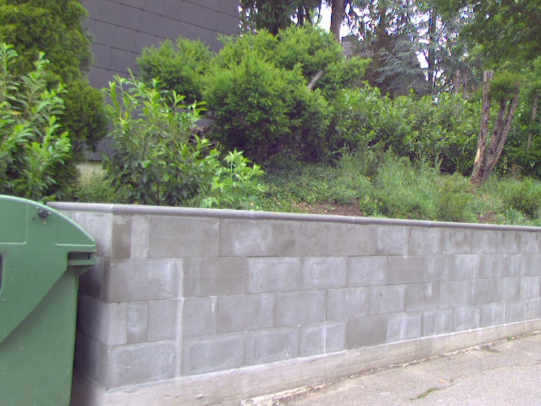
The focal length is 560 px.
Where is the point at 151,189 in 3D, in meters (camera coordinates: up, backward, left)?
(0.12, -5.41, 1.11)

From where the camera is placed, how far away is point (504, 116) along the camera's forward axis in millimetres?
10123

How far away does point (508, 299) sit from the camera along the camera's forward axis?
599cm

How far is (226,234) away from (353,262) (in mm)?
1243

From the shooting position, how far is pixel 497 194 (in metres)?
9.87

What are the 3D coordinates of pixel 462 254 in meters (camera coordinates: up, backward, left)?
(-0.49, -5.46, -1.92)

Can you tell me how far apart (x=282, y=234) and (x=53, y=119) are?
6.43ft

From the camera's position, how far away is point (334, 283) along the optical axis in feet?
14.5

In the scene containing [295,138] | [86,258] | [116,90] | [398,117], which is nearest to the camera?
[86,258]

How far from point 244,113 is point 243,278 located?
277 centimetres

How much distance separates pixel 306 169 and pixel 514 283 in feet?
10.1

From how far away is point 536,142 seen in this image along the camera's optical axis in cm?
1155

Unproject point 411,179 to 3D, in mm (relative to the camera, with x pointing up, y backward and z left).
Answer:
(344, -8533, -2181)

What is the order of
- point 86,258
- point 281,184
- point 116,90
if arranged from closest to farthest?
point 86,258 → point 116,90 → point 281,184

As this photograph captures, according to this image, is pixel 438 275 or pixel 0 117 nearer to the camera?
pixel 0 117

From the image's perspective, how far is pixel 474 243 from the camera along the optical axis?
558 cm

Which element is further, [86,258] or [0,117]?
[0,117]

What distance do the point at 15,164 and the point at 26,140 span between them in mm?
202

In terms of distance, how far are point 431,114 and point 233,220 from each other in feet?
27.4

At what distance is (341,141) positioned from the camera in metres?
9.58

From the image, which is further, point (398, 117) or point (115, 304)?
point (398, 117)

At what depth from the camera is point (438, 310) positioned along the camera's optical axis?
525 centimetres

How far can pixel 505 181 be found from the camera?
1060 centimetres
